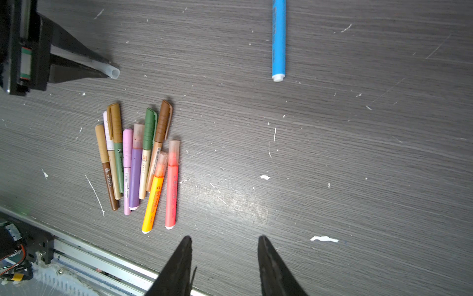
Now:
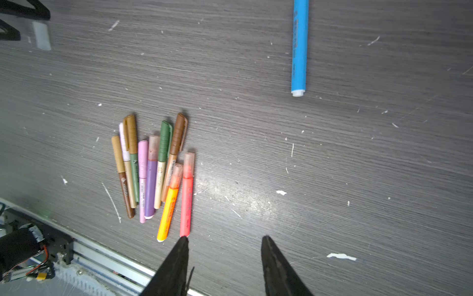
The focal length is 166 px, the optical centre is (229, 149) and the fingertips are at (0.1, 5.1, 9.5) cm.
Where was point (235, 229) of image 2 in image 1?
[221, 216]
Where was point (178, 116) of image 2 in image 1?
[163, 103]
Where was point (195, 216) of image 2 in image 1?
[180, 206]
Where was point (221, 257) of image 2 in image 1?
[207, 246]
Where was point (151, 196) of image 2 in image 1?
[135, 186]
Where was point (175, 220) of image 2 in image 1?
[160, 211]
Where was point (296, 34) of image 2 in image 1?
[275, 22]
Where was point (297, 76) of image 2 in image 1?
[277, 62]
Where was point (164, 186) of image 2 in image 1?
[149, 175]
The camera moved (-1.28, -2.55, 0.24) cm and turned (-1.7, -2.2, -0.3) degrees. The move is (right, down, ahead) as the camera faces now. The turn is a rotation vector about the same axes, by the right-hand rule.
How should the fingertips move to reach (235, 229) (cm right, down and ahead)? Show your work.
Same point in image 1: (221, 216)
Lens distortion: small, but non-square pixels can throw off triangulation
Depth by eye: about 25.6 cm
Right of the camera: about 1.0 cm
Down from the camera: about 11.5 cm
Offset = (right, down, depth) - fingertips = (1.0, 11.5, 25.6) - (0.1, 5.1, 9.5) = (0.9, 6.4, 16.1) cm
Between the fingers? no
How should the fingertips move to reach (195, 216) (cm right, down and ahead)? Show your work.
Same point in image 1: (180, 206)
Lens distortion: small
Corrected for the turn = (180, 206) rotated by (1.7, 2.2, 0.3) degrees = (187, 200)
Parallax in y = 200 - 216 = -16 px
Pixels from centre = 200 - 149 = 51 px
Depth = (focal length * move down - pixels from centre * move ahead) / parallax = (166 * (-2.55) - 51 * 0.24) / (-16) = (-423.3 - 12.24) / (-16) = -435.54 / (-16) = 27.2 cm
Right of the camera: about -5.6 cm
Down from the camera: about 10.4 cm
Offset = (right, down, depth) - fingertips = (-5.6, 10.4, 27.2) - (0.1, 5.1, 9.5) = (-5.7, 5.3, 17.7) cm
Between the fingers? no
